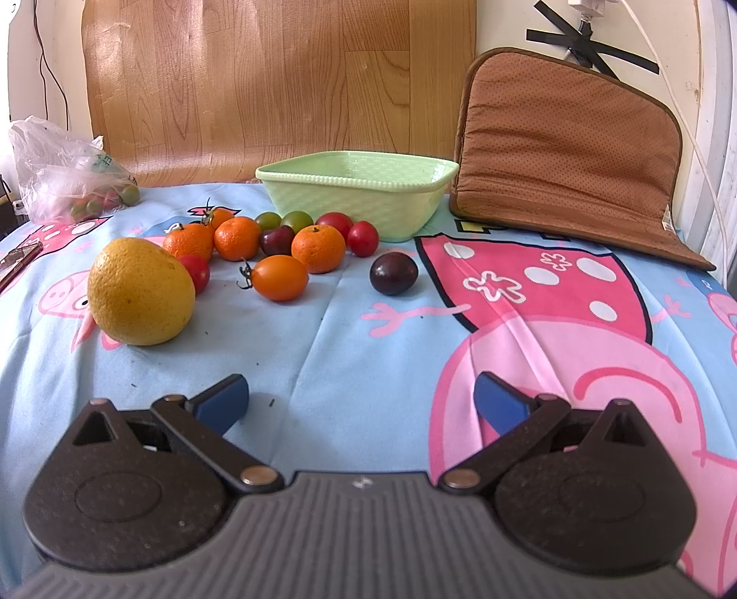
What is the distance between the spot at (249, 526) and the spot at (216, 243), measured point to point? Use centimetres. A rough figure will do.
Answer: 24 centimetres
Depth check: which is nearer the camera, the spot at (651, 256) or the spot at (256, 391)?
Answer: the spot at (256, 391)
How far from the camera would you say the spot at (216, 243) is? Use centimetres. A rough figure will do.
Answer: 25 centimetres
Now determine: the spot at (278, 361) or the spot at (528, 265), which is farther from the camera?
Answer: the spot at (528, 265)
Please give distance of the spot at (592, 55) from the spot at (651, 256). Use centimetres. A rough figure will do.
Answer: 31 centimetres
